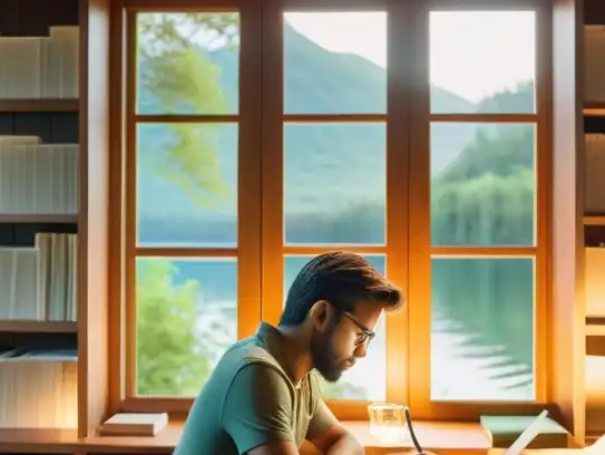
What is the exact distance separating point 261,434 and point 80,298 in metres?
1.24

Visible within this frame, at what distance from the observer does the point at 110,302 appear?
3988mm

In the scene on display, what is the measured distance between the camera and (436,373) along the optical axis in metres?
3.98

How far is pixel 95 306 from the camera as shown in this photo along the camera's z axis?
150 inches

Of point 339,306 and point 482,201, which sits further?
point 482,201

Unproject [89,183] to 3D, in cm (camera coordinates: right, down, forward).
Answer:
(-72, -15, 370)

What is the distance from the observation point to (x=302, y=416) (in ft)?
10.2

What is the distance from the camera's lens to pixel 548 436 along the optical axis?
3.48 metres

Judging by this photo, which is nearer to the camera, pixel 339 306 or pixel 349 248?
pixel 339 306

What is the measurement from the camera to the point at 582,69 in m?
3.67

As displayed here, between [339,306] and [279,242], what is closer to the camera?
[339,306]

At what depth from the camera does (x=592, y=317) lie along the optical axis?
12.3 feet

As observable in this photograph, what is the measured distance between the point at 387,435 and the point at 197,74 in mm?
1499

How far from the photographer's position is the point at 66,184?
3.76 meters

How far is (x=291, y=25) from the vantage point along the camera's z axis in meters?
4.01

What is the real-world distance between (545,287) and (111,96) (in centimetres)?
172

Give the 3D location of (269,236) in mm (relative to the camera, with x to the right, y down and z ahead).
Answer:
(-121, 35, 3966)

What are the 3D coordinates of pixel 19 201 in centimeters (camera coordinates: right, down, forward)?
(-98, -9, 378)

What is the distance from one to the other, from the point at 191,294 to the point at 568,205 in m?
1.38

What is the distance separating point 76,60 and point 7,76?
10.0 inches

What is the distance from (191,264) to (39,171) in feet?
2.13
